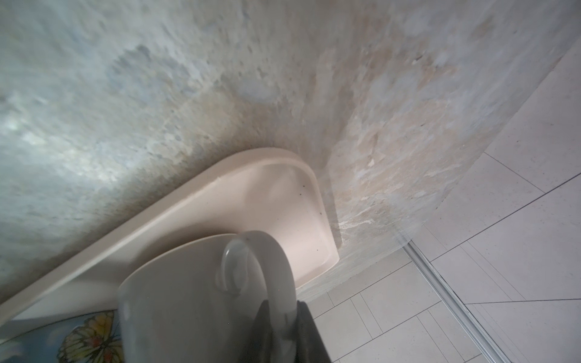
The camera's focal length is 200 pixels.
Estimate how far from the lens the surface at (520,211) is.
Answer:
Roughly 29.8 centimeters.
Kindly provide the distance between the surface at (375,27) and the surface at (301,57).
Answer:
Roughly 3.1 centimeters.
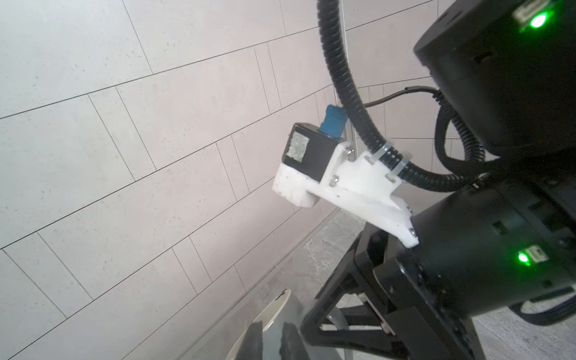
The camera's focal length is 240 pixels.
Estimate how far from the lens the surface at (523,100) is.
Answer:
Roughly 9.2 centimeters.
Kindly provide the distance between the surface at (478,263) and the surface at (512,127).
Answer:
Roughly 6.0 centimeters.
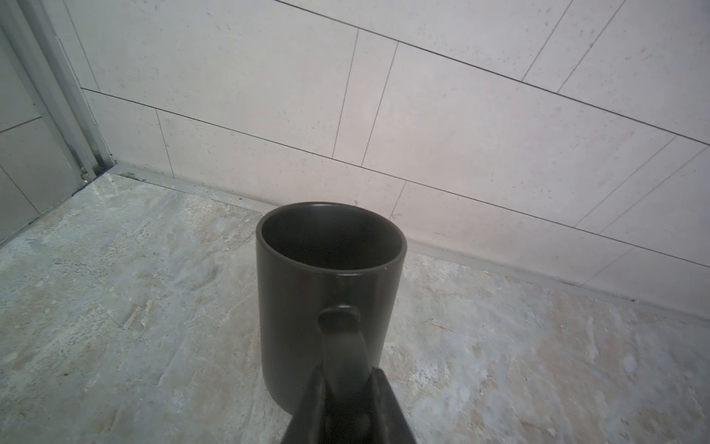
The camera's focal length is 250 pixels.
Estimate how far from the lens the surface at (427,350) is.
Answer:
Roughly 24.6 centimeters.
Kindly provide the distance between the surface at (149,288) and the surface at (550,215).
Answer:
Roughly 46.4 centimeters.
